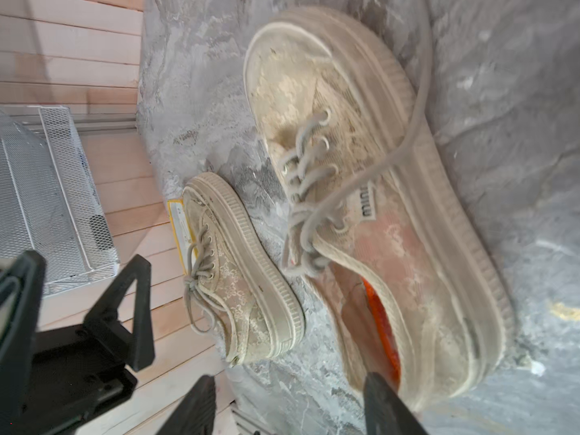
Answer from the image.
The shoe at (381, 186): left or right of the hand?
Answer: right
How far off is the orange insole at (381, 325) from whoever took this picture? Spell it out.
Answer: seventeen centimetres
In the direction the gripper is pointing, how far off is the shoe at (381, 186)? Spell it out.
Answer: eight centimetres
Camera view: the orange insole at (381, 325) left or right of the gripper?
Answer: right
